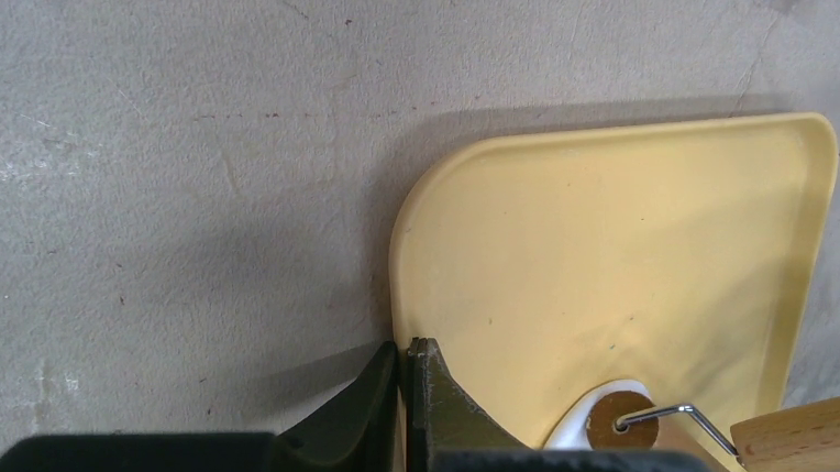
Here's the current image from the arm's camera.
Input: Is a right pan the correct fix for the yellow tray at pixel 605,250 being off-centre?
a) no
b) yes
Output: b
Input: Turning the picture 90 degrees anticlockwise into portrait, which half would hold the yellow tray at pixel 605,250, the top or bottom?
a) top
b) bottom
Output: a
